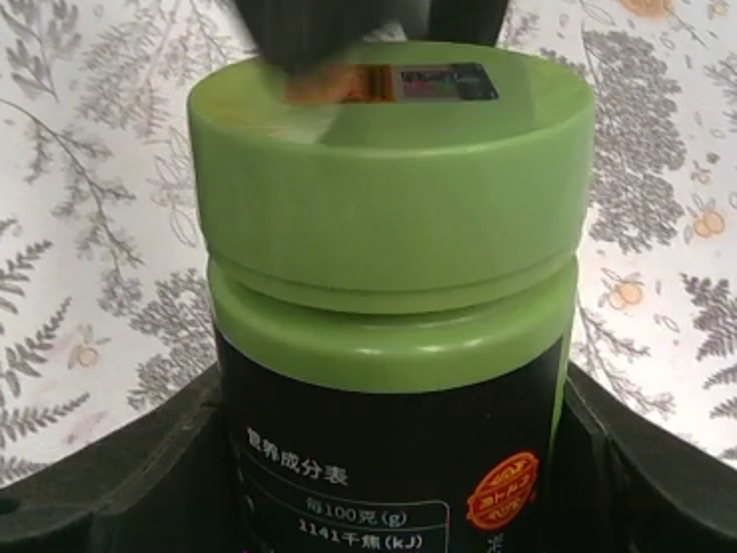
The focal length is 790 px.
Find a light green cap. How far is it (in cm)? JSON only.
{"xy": [410, 204], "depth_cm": 7.8}
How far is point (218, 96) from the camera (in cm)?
9.1
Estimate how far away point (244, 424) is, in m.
0.102
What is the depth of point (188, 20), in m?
0.393
